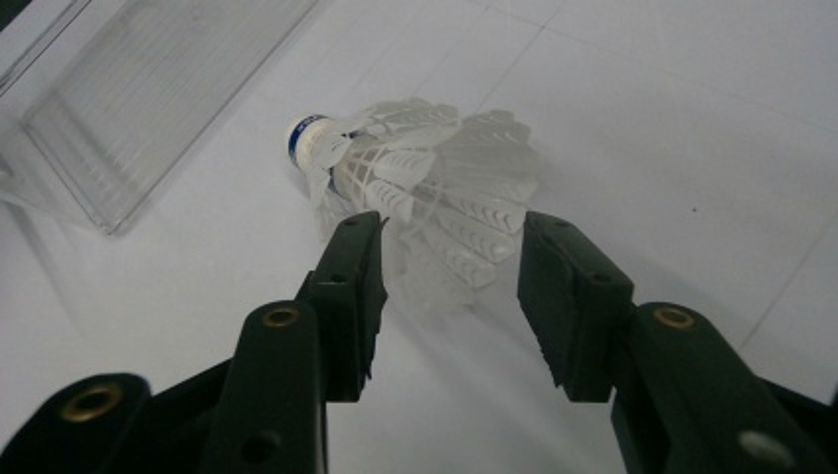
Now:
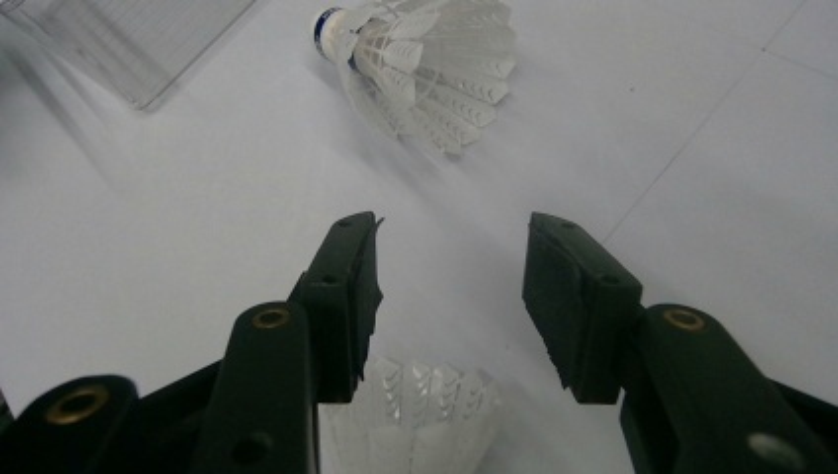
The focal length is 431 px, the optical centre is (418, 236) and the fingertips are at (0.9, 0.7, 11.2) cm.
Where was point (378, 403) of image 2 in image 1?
out of view
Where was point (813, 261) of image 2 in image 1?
out of view
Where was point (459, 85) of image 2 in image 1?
[467, 209]
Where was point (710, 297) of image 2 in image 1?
out of view
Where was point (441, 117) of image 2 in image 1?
[446, 250]
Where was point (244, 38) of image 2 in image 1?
[219, 143]
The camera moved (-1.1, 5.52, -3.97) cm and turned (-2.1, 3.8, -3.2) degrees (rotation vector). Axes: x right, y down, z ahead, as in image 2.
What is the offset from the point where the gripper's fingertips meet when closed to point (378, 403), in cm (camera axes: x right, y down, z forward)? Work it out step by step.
Match in image 1: out of view, so can't triangulate
Depth by eye ≈ 16.7 cm
Right of the camera = (x − centre x) × depth / focal length = (378 − 418) × 16.7 / 431 = -1.5 cm
Down from the camera = (y − centre y) × depth / focal length = (403 − 236) × 16.7 / 431 = 6.5 cm
From the fingertips = (right, down, depth) − fingertips = (-1.5, 6.5, 16.7) − (0.9, 0.7, 11.2) = (-2.4, 5.8, 5.5) cm
Between the fingers? no
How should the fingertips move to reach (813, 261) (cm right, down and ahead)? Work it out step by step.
Match in image 1: out of view, so can't triangulate
Depth by eye ≈ 14.9 cm
Right of the camera = (x − centre x) × depth / focal length = (813 − 418) × 14.9 / 431 = 13.7 cm
Down from the camera = (y − centre y) × depth / focal length = (261 − 236) × 14.9 / 431 = 0.9 cm
From the fingertips = (right, down, depth) − fingertips = (13.7, 0.9, 14.9) − (0.9, 0.7, 11.2) = (12.8, 0.2, 3.7) cm
Between the fingers? no
